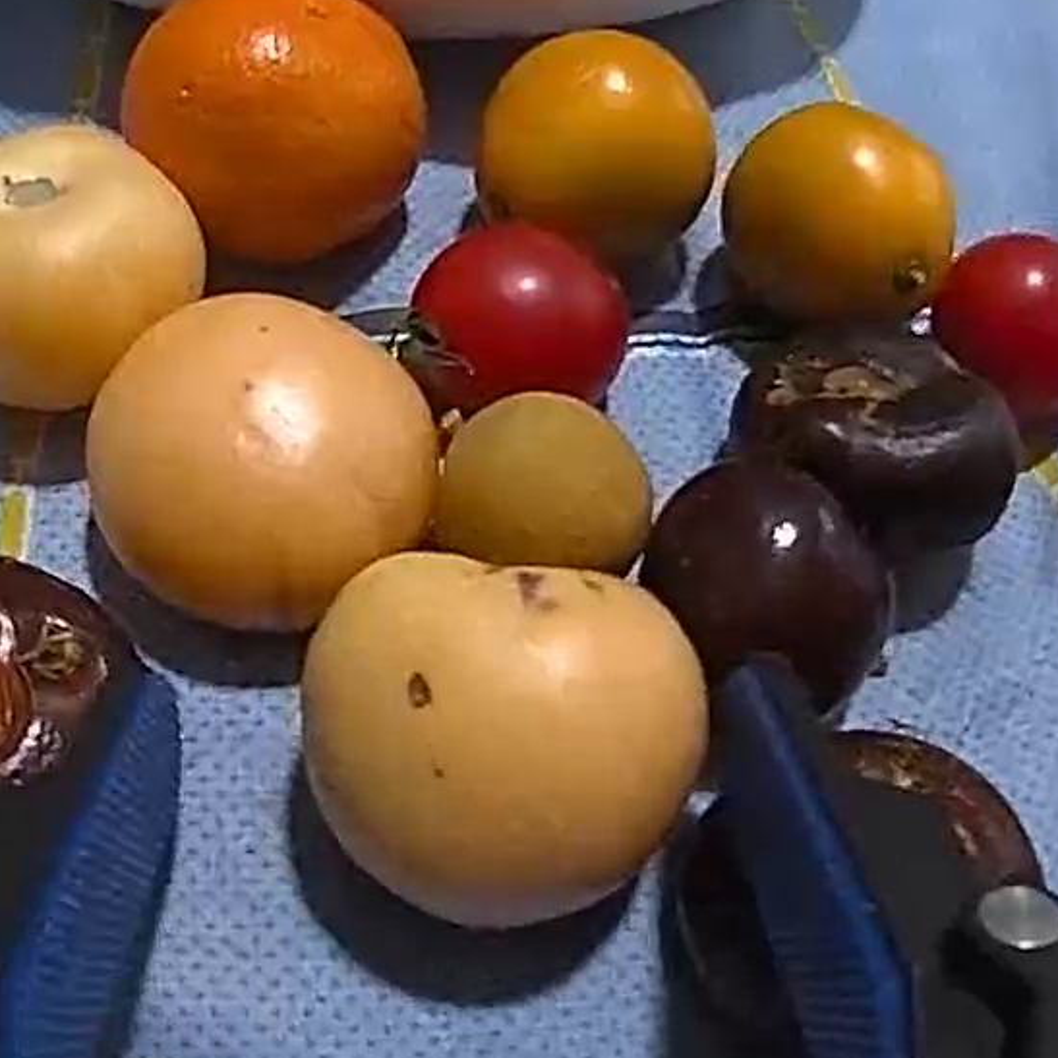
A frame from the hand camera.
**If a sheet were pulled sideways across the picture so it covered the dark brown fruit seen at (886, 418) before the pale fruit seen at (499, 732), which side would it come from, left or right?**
right

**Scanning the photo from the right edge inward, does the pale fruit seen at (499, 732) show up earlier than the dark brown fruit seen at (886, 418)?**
no

